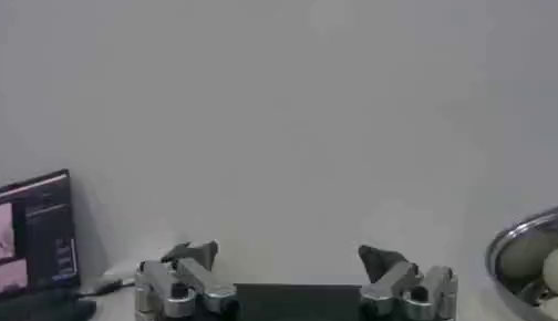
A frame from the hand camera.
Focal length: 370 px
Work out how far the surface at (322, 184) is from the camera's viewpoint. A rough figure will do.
The surface at (322, 184) is at a depth of 71 centimetres.
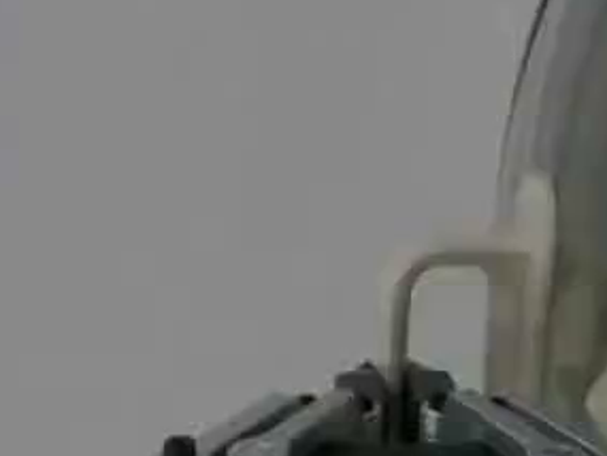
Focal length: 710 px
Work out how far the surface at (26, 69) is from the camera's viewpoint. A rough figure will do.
The surface at (26, 69) is at a depth of 54 centimetres.
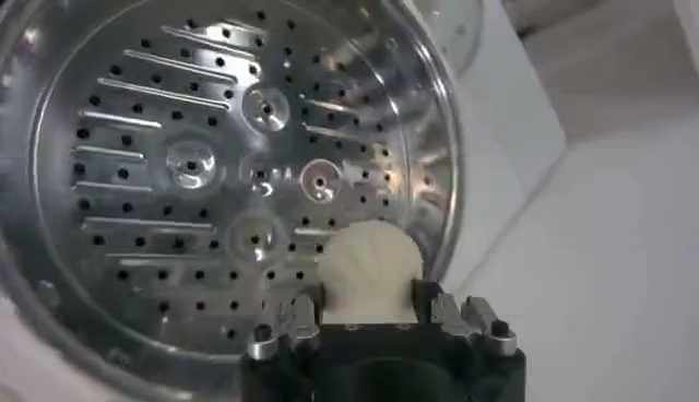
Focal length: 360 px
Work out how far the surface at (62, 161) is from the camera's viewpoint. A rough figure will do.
The surface at (62, 161) is at a depth of 22 centimetres.
